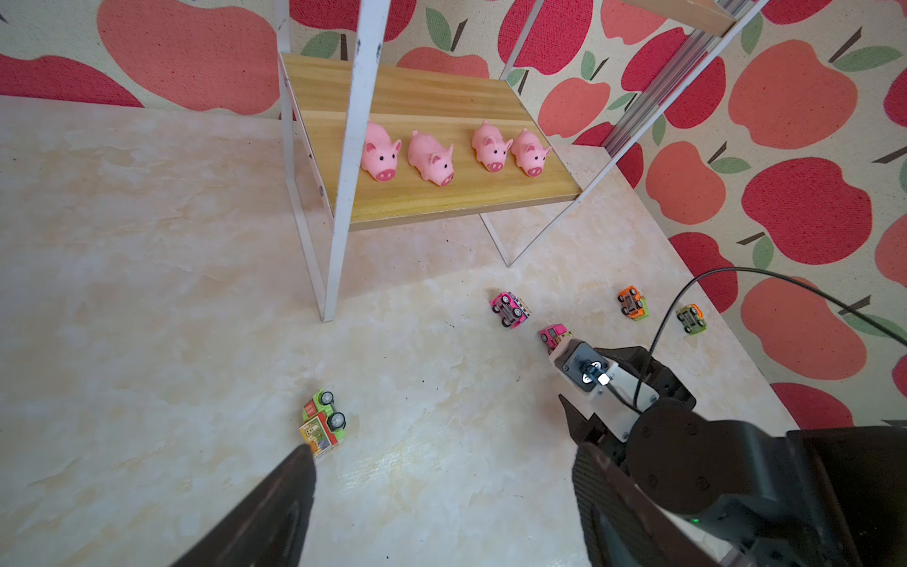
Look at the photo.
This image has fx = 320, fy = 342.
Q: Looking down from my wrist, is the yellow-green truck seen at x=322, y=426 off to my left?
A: yep
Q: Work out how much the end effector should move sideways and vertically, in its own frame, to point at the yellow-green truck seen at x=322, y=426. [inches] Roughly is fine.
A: 4 left / 6 down
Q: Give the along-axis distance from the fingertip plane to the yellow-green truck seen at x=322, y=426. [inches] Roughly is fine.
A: 5
